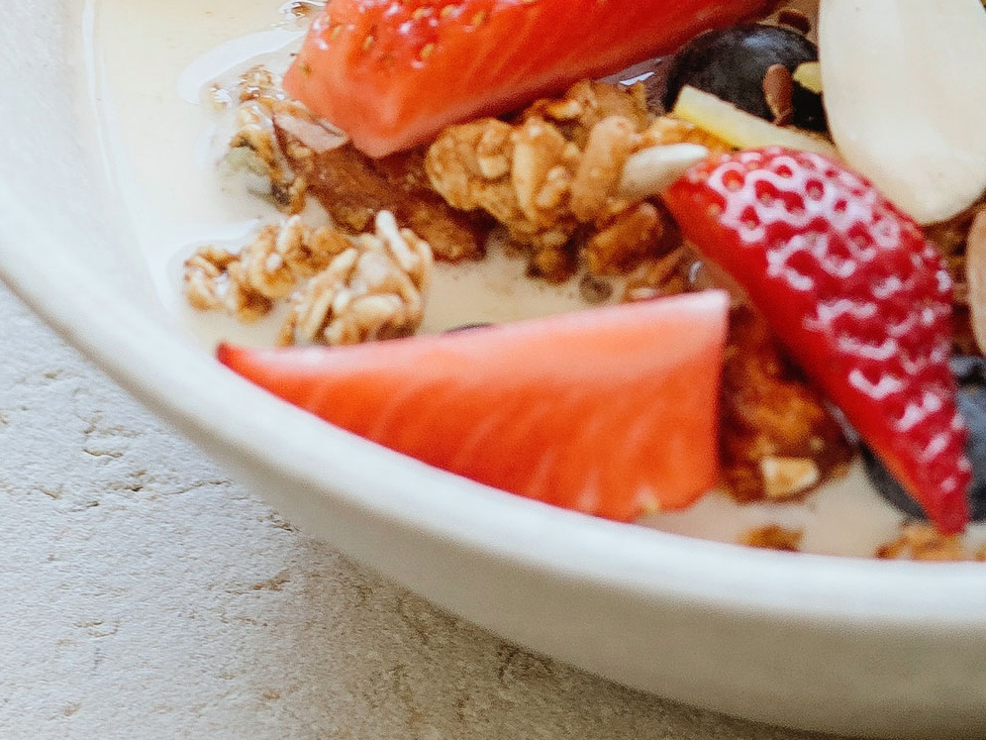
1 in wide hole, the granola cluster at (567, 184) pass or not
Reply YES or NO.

YES

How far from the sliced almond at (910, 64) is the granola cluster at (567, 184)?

1.0 in

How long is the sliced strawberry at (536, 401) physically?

1.2 in

